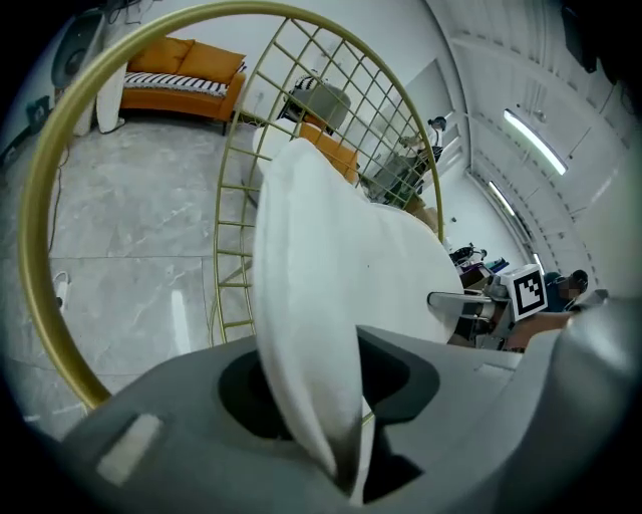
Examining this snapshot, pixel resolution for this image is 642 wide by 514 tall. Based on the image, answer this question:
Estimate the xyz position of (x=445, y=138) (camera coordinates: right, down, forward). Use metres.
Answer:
(2.929, -2.795, 2.518)

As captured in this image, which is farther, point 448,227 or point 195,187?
point 448,227

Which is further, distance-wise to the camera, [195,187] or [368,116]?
[368,116]

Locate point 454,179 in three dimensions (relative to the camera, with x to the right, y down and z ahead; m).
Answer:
(4.605, -2.633, 4.044)

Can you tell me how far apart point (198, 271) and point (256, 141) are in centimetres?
73.3

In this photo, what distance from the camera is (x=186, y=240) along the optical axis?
19.66 inches

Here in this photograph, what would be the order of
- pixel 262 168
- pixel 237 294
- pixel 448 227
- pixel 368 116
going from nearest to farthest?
pixel 237 294 < pixel 262 168 < pixel 368 116 < pixel 448 227

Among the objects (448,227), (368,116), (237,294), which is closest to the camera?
(237,294)

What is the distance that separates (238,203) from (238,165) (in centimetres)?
38.2

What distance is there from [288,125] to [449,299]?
4.154 ft

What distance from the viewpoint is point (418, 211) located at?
3397mm

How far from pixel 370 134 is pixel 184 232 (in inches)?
89.19

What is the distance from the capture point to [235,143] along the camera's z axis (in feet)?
3.348

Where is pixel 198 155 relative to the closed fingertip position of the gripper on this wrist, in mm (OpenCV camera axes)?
(-854, -714, 620)

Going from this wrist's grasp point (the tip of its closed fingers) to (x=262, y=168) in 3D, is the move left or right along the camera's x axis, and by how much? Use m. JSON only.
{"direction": "left", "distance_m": 0.326}

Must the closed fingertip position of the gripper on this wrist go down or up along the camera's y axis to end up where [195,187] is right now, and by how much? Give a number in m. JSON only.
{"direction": "up", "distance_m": 0.410}

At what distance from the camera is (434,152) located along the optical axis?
1565 millimetres

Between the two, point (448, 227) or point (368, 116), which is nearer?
point (368, 116)

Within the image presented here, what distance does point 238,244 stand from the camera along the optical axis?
25.97 inches

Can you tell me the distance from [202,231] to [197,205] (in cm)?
16.4

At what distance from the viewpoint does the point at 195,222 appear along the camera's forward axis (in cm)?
55.6

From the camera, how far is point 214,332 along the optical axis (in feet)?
1.381

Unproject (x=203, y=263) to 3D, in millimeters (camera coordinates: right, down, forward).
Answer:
(-483, 40, 509)

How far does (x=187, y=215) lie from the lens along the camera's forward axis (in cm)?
54.4

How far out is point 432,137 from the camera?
1.492 m

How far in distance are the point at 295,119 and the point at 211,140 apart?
70.0 centimetres

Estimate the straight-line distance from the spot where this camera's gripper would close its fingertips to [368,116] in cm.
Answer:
274.0
